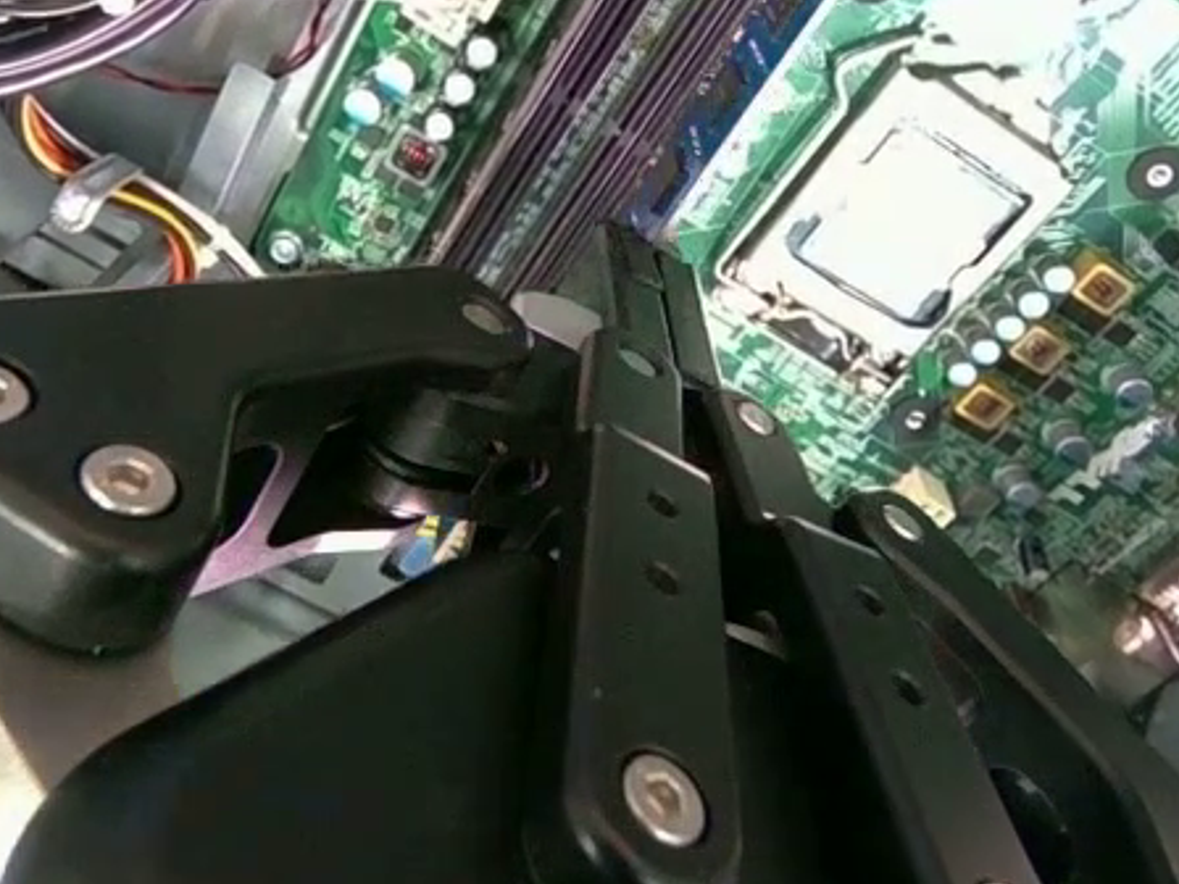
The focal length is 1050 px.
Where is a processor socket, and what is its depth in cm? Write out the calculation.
Pixel: (917, 190)
Edge pixels: (786, 335), (992, 114)
Size in the image = sqrt((992 - 786)^2 + (335 - 114)^2) = 302 px
Real size ≈ 6.4 cm
Distance = focal length * real size / size in the image = 1050 * 6.4 / 302 = 22.3 cm
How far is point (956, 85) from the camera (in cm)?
20.6
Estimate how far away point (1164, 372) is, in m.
0.239
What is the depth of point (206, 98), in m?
0.240
